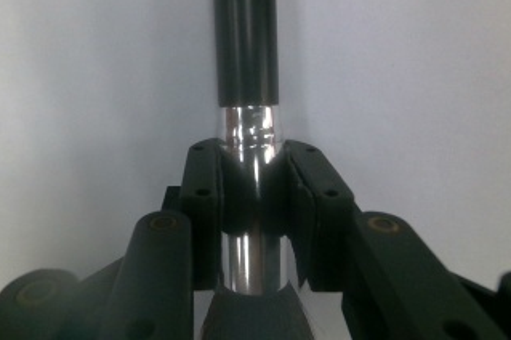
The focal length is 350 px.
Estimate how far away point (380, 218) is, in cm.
6.9
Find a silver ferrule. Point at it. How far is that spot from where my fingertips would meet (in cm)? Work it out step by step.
Where the fingertips would meet: pixel (248, 167), depth ≈ 11.2 cm
Silver ferrule: pixel (255, 242), depth ≈ 8.5 cm
Forward = object depth - fingertip depth = 8.5 - 11.2 = -2.7 cm
Right of the fingertips ≈ 0.0 cm
Down from the fingertips ≈ 1.7 cm
Straight-line distance = sqrt(forward^2 + right^2 + down^2) = sqrt((-2.7)^2 + 0.0^2 + 1.7^2) = 3.2 cm
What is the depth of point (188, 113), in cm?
10.8
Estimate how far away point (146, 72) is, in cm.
10.6
